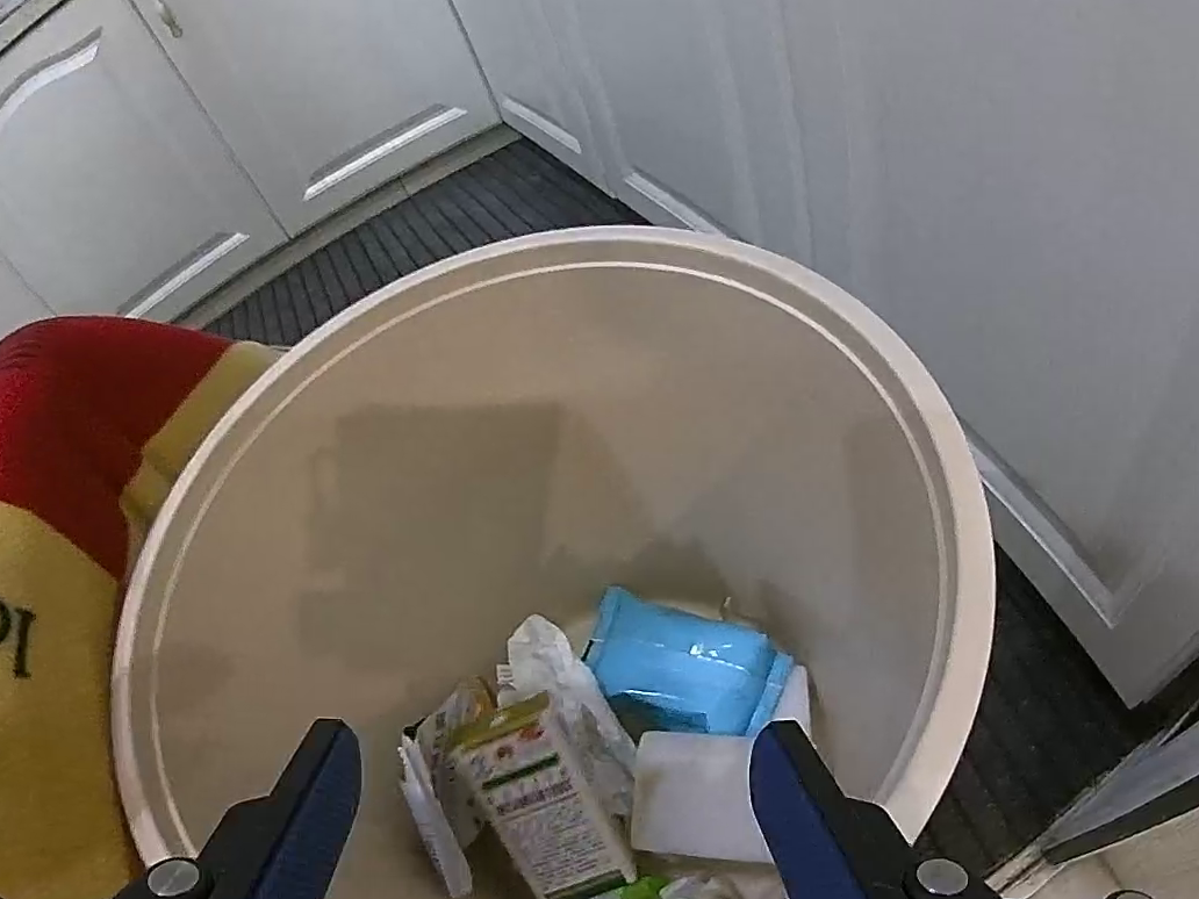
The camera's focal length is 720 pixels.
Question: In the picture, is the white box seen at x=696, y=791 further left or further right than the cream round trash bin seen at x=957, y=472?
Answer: Left.

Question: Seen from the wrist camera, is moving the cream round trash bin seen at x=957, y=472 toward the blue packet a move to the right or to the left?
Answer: Left.

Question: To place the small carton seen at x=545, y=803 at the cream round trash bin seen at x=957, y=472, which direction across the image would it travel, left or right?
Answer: Right.

